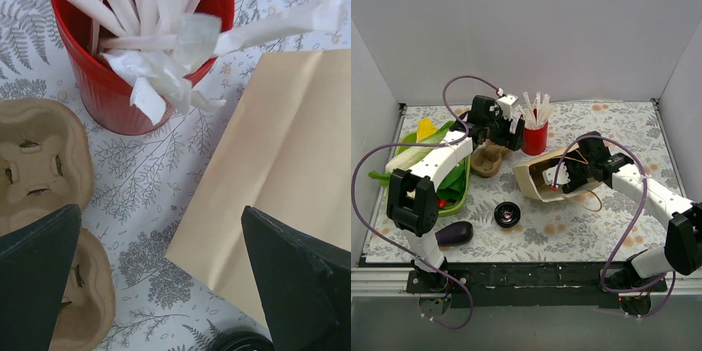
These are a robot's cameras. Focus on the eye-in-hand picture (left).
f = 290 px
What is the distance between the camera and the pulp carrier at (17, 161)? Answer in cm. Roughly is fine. 26 cm from the camera.
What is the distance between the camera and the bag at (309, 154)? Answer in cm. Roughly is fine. 22 cm from the camera.
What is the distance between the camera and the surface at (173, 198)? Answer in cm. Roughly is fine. 31 cm from the camera.
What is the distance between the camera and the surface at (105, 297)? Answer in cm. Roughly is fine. 23 cm from the camera.
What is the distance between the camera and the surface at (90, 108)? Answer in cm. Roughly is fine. 26 cm from the camera.
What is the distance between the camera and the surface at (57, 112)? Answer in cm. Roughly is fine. 23 cm from the camera.
